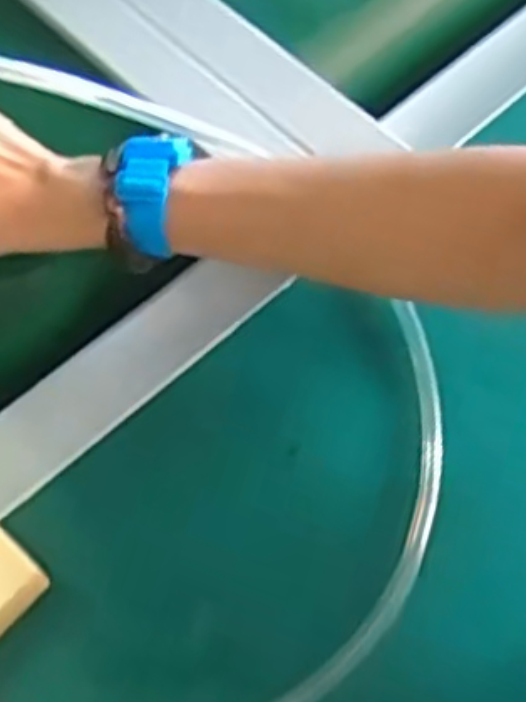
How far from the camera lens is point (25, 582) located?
17.40 inches

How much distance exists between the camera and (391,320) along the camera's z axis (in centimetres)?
50.9

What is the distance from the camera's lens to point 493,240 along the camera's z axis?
0.44m

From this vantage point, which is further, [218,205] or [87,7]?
[87,7]

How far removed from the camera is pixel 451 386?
488 millimetres

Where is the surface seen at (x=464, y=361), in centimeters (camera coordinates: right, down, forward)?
(9.1, 0.4, 49.1)

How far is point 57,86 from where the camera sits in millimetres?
499

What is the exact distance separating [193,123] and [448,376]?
0.602 ft

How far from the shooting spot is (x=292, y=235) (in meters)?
0.46

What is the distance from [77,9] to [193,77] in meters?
0.09

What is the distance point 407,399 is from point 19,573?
191mm

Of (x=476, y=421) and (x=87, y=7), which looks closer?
(x=476, y=421)

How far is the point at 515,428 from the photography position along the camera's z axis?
48.1 cm

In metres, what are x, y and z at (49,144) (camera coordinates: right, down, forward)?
(-0.109, -0.106, 0.527)

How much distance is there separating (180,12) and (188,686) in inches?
14.97

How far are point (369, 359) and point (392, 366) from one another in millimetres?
11

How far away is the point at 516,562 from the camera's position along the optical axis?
461 mm

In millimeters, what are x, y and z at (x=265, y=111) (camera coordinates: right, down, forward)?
(1, -134, 582)

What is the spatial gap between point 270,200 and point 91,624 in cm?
19.6

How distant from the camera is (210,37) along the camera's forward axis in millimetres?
607
